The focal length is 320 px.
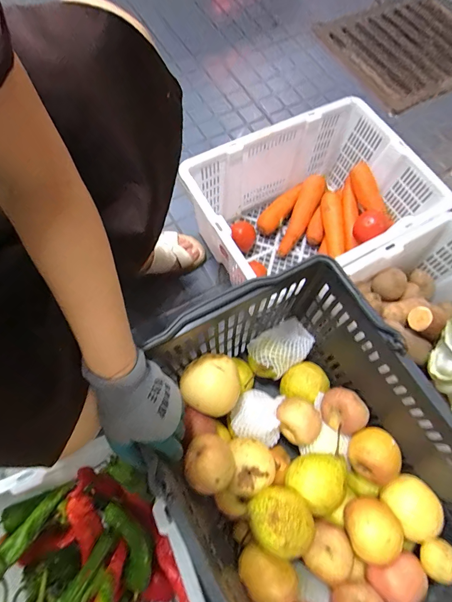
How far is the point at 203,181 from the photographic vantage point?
611mm

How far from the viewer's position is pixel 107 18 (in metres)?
0.255

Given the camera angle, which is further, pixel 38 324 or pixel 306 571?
pixel 306 571

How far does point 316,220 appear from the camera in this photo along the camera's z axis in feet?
2.277

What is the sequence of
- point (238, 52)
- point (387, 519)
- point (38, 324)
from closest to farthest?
point (38, 324)
point (387, 519)
point (238, 52)

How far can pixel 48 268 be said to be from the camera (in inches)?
10.80

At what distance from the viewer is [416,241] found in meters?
0.527

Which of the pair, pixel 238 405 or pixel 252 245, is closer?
pixel 238 405

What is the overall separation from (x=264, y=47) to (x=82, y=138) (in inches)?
34.77

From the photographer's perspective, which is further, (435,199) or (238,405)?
(435,199)

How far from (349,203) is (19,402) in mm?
659

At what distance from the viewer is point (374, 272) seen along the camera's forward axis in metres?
0.547

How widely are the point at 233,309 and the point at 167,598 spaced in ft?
1.414

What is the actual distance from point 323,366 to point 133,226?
1.252ft

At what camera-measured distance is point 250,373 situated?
1.792ft

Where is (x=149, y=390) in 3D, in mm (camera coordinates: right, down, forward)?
(-79, 93, 333)

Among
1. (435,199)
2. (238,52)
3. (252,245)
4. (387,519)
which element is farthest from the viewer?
(238,52)

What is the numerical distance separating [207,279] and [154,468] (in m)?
0.419

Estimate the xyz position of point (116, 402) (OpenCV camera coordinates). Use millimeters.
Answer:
(-108, 100, 312)

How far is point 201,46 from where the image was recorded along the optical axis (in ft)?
3.357

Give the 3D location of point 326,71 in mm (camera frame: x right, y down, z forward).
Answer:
(268, -617, 898)

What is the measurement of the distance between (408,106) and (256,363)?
0.813 meters

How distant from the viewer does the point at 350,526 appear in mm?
410
